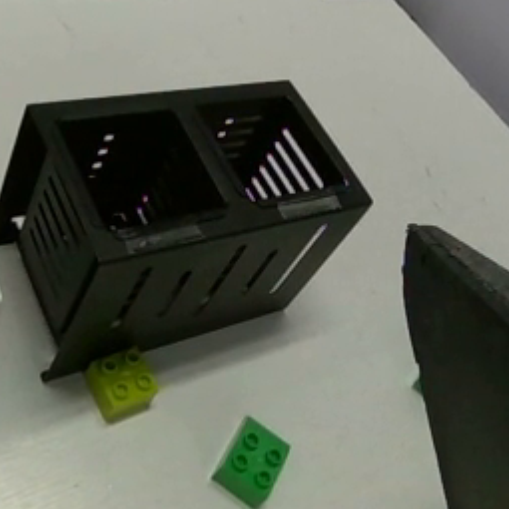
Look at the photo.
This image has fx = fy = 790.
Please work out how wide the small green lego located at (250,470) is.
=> A grasp on the small green lego located at (250,470) requires a jaw opening of about 3.3 cm.
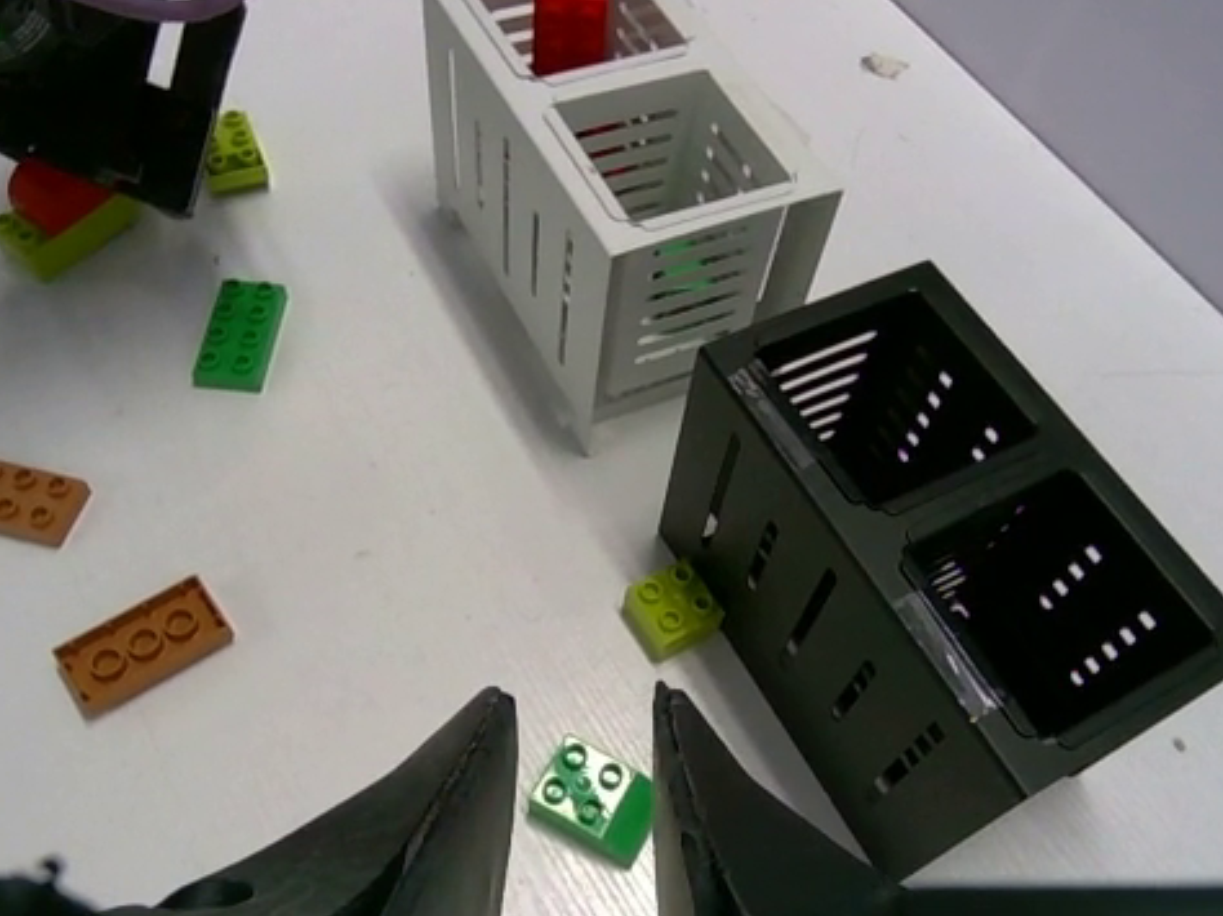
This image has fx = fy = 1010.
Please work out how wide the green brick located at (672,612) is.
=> A grasp on the green brick located at (672,612) requires a jaw opening of about 3.5 cm.
